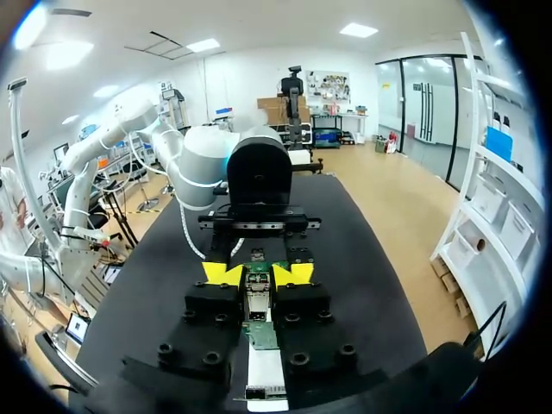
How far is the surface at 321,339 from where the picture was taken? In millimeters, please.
I'd say 61 millimeters.
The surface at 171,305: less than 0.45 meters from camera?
Yes.
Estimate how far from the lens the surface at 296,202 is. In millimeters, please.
The surface at 296,202 sits about 578 millimeters away.
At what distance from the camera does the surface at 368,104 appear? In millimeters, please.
I'd estimate 3446 millimeters.
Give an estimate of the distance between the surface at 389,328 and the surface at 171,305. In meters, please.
Roughly 0.413 meters.
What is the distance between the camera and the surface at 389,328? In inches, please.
About 7.8 inches from the camera.
